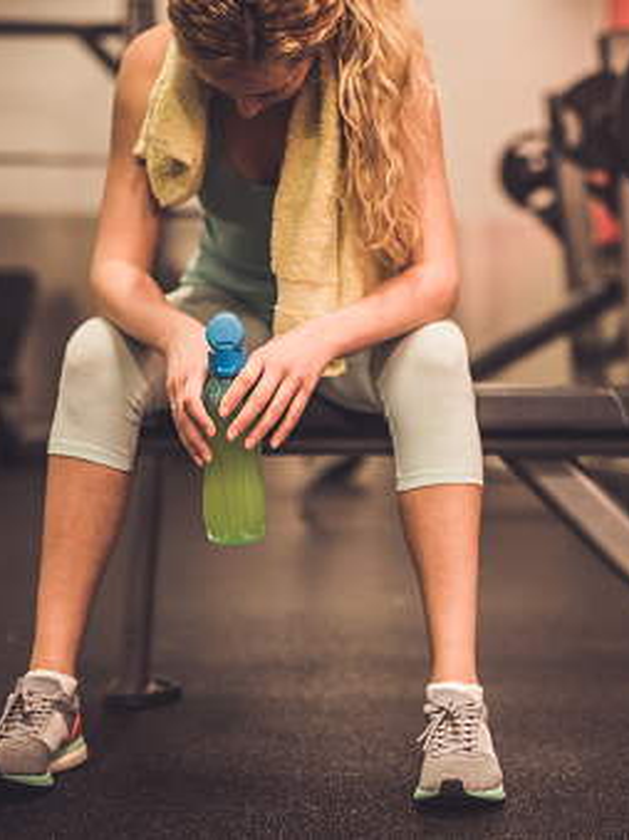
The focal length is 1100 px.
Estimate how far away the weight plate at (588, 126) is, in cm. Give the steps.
Edge pixels: (603, 69), (603, 170)
True size ≈ 30.2 cm
Size in the image = 170 − 69 = 101 px
Distance from the camera = focal length × true size / size in the image = 1100 × 30.2 / 101 = 328.9 cm
